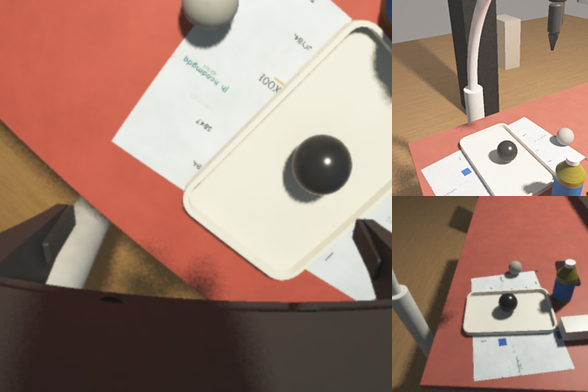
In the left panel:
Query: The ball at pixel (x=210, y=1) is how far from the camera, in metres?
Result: 0.340 metres
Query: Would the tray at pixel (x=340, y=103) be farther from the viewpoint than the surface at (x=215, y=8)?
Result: yes
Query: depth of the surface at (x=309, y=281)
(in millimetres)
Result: 544 millimetres
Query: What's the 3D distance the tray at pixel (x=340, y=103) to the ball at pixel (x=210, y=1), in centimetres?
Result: 19.0 centimetres
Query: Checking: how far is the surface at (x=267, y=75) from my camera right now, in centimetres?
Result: 42.3 centimetres
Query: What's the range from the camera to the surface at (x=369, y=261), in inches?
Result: 3.9 inches
